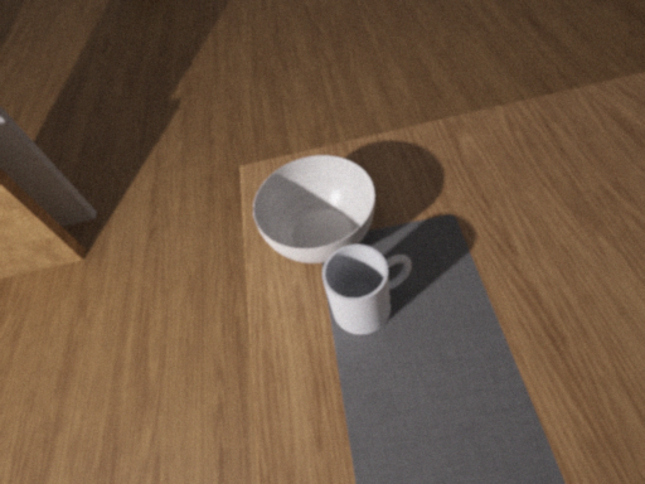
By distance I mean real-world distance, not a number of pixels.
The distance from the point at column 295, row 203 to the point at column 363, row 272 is 7 in.
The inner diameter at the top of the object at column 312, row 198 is 7 in.
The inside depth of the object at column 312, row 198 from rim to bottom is 3 in.
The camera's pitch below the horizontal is 53 deg.
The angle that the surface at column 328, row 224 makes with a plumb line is 90 deg.
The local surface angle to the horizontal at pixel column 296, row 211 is 44 deg.
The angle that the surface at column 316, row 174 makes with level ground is 73 deg.
